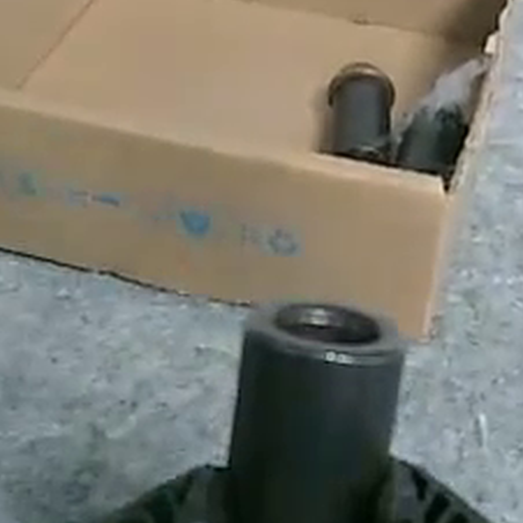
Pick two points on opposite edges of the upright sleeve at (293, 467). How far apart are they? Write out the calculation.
Physical span: about 1.9 cm
Opposite edges: (227, 459), (383, 480)
Span in pixels = sqrt((383 - 227)^2 + (480 - 459)^2) = 157 px
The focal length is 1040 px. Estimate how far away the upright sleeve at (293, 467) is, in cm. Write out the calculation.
Depth = focal length * physical span / span in pixels = 1040 * 1.9 / 157 = 12.6 cm
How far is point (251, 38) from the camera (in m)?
0.36
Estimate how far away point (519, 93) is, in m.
0.35
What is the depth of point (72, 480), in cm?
23.2
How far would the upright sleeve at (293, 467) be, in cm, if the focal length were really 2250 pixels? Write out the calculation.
Depth = focal length * physical span / span in pixels = 2250 * 1.9 / 157 = 27.2 cm
